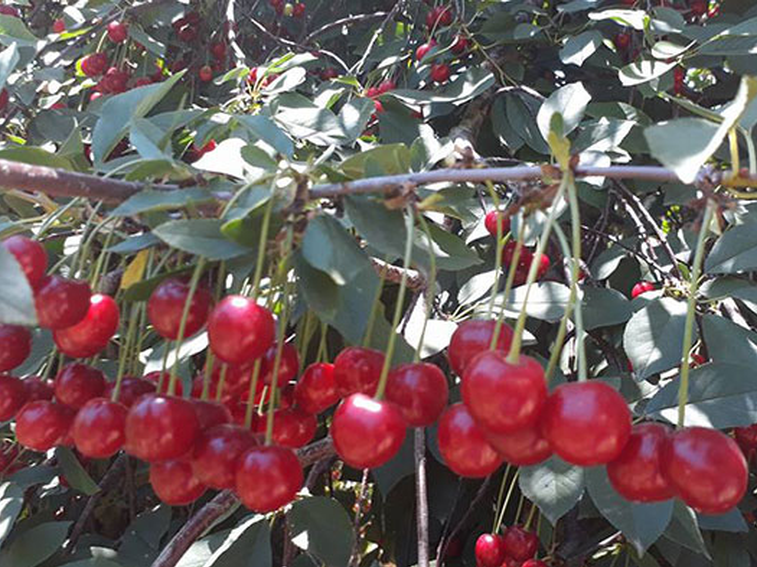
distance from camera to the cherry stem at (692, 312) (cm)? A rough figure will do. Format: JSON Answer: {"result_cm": 24}
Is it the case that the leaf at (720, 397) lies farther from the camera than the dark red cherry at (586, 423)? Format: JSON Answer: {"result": true}
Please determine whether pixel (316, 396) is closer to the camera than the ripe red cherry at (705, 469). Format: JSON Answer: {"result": false}
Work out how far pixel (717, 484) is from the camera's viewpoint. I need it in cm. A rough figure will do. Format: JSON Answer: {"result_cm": 24}
